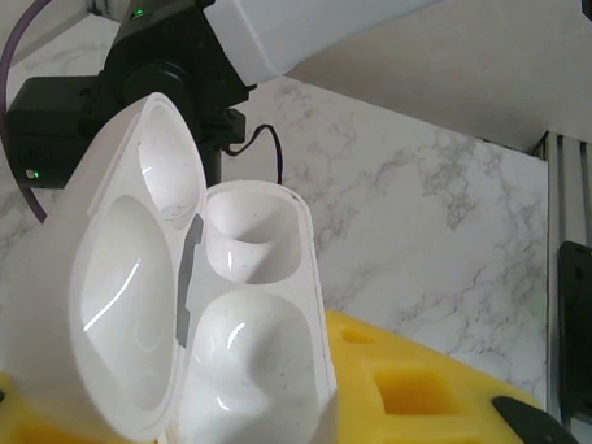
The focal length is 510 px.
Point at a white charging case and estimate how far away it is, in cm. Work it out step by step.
Location: (164, 314)
Edges: (45, 221), (335, 396)
Span in the image = √((335 - 45)² + (396 - 221)²) = 339 px
Real span ≈ 4.0 cm
Distance = focal length · real span / span in the image = 510 · 4.0 / 339 = 6.0 cm
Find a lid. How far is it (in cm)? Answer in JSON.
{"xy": [92, 330], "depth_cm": 5.2}
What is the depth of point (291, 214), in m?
0.087
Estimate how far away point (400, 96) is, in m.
0.755
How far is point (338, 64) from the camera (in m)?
0.765
